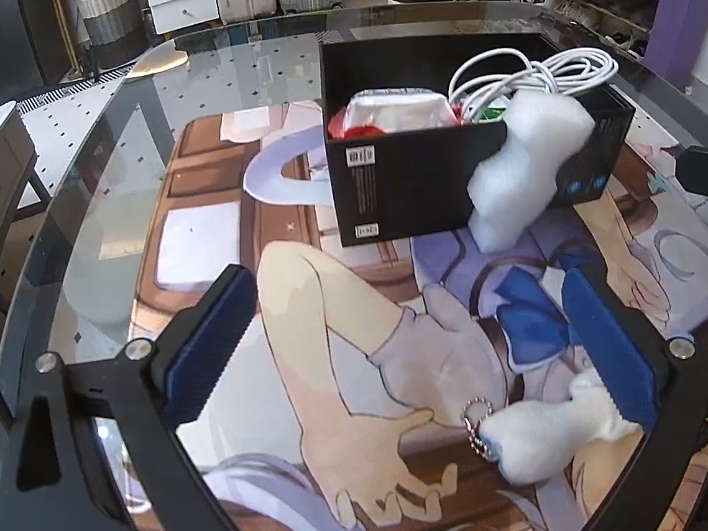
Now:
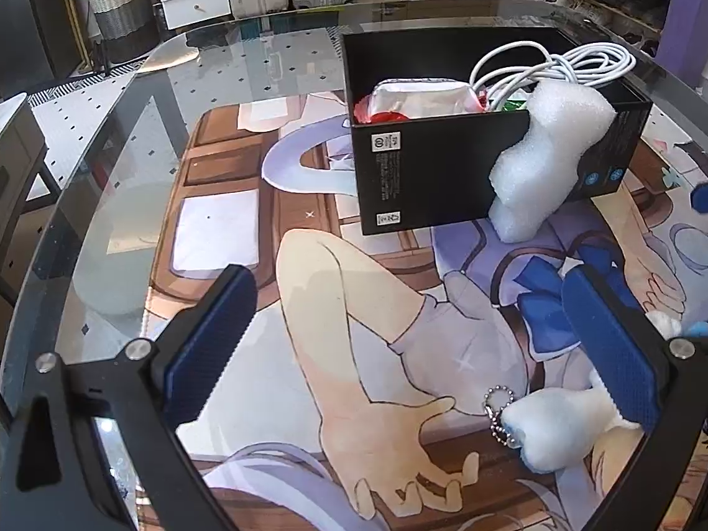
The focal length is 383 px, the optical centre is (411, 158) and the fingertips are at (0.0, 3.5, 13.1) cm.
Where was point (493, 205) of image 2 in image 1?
[472, 216]
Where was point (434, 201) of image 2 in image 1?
[412, 213]
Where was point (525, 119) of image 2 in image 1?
[502, 130]
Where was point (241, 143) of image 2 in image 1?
[224, 154]
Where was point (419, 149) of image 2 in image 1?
[394, 162]
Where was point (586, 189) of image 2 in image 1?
[568, 197]
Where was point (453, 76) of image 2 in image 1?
[431, 86]
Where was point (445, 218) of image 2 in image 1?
[424, 229]
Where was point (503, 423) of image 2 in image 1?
[481, 435]
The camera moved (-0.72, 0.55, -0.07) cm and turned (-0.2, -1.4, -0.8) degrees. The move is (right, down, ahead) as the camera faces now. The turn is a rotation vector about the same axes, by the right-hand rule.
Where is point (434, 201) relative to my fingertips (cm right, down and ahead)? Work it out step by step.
In image 1: (412, 213)
Lens distortion: small
Corrected for the turn = (412, 213) rotated by (0.2, 1.4, 0.8) degrees = (421, 212)
Shift in x = 421 − 434 = -13 px
Pixels from centre = 421 − 411 = 10 px
Depth = (focal length × move right − pixels from centre × move ahead) / shift = (383 × (-0.72) − 10 × (-0.07)) / (-13) = (-275.76 − (-0.7)) / (-13) = -275.06 / (-13) = 21.2 cm
Right of the camera = (x − centre x) × depth / focal length = (434 − 411) × 21.2 / 383 = 1.3 cm
Down from the camera = (y − centre y) × depth / focal length = (201 − 158) × 21.2 / 383 = 2.4 cm
Offset = (right, down, depth) − fingertips = (1.3, 2.4, 21.2) − (0.0, 3.5, 13.1) = (1.3, -1.1, 8.1) cm
Between the fingers? no
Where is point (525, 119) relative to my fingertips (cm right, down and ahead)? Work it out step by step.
In image 1: (502, 130)
Lens distortion: too large to triangulate
Estimated depth ≈ 18.2 cm
Right of the camera ≈ 5.6 cm
Down from the camera ≈ -1.9 cm
Offset = (right, down, depth) − fingertips = (5.6, -1.9, 18.2) − (0.0, 3.5, 13.1) = (5.6, -5.4, 5.1) cm
Between the fingers? no
